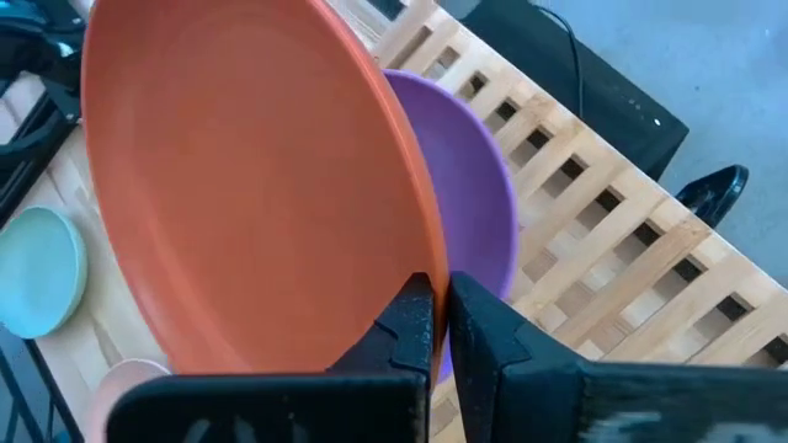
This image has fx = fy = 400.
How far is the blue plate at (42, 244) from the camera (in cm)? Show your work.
Actual span ≈ 19.3 cm
Edge pixels: (43, 208), (43, 335)
Apparent span = 335 − 208 = 127 px
Depth = focal length × actual span / apparent span = 400 × 19.3 / 127 = 60.8 cm
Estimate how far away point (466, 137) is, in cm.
21.0
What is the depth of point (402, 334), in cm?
7.0
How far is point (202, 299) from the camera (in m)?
0.187
